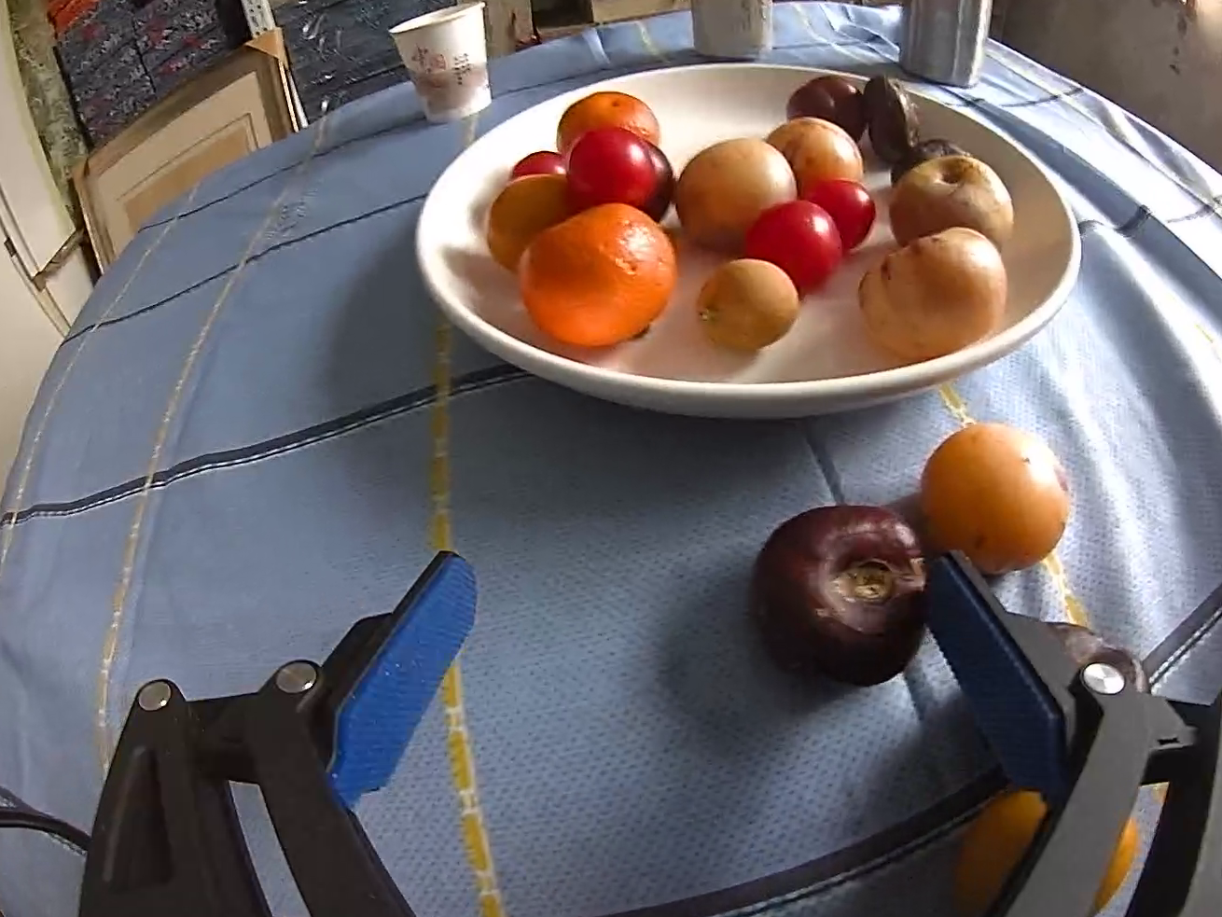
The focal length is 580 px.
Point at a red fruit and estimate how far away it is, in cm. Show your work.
Pixel: (796, 235)
Edges: (760, 215), (836, 267)
Size in pixels = √((836 - 760)² + (267 - 215)²) = 92 px
Real size ≈ 2.9 cm
Depth = focal length · real size / size in pixels = 580 · 2.9 / 92 = 18.3 cm
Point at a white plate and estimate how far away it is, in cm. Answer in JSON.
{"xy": [464, 269], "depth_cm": 18.3}
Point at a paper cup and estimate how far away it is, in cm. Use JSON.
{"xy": [443, 46], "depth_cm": 31.6}
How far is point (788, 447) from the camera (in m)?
0.158
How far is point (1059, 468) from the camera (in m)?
0.119
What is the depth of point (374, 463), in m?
0.161
